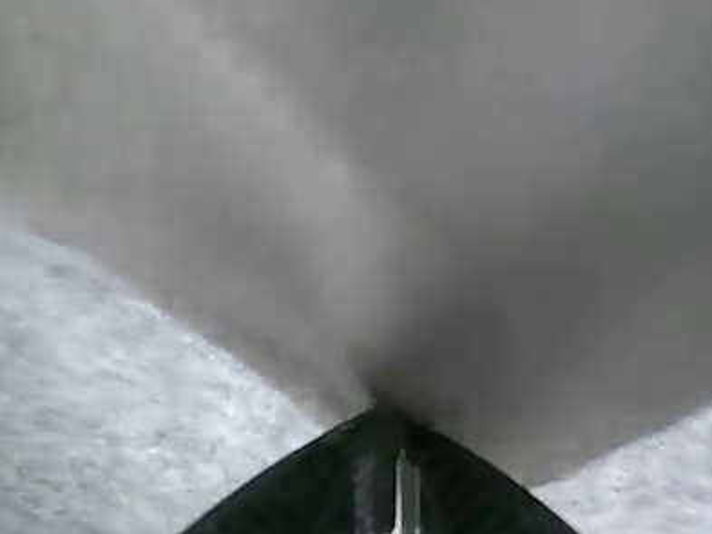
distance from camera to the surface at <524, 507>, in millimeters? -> Approx. 106 millimeters
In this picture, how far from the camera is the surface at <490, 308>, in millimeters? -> Approx. 131 millimeters
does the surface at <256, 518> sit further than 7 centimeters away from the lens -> Yes
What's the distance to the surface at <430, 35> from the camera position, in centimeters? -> Approx. 10.3 centimeters
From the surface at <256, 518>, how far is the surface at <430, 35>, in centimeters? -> Approx. 6.5 centimeters
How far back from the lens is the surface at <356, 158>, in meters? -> Approx. 0.118 meters
